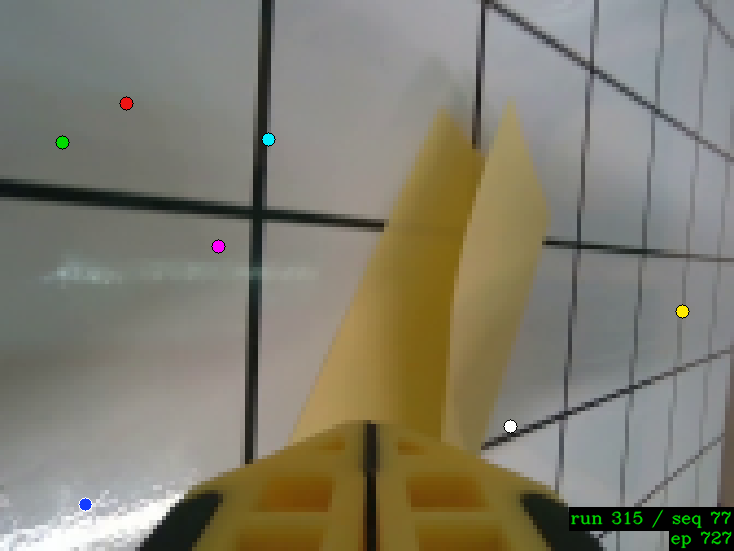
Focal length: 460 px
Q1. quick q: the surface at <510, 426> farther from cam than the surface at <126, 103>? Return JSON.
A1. {"answer": true}

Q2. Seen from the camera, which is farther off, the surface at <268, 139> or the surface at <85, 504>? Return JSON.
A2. {"answer": "surface at <268, 139>"}

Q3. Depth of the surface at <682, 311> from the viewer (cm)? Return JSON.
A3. {"answer_cm": 39}

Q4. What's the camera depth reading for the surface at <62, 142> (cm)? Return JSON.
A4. {"answer_cm": 10}

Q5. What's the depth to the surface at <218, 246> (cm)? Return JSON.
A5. {"answer_cm": 13}

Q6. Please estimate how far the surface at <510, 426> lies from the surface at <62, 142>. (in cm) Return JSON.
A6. {"answer_cm": 22}

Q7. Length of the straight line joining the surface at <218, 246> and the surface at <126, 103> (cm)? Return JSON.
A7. {"answer_cm": 4}

